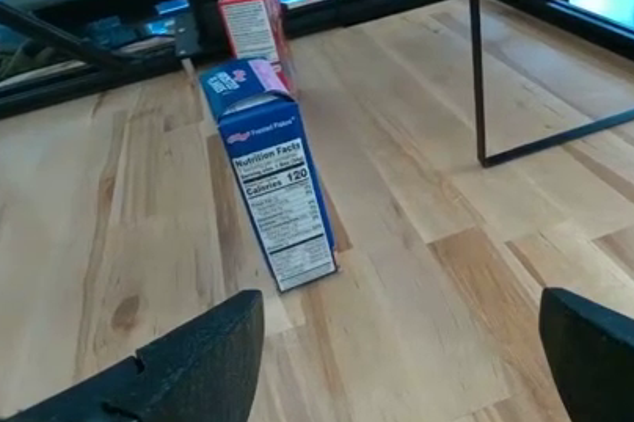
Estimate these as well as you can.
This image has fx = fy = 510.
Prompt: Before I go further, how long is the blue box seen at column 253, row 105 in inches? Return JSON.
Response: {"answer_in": 5.3}

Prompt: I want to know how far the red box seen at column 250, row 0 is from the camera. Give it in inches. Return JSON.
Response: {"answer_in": 17.1}

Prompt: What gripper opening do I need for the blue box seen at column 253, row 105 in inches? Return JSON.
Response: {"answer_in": 1.5}

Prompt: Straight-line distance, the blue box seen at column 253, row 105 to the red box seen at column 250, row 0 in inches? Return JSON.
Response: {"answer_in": 9.1}

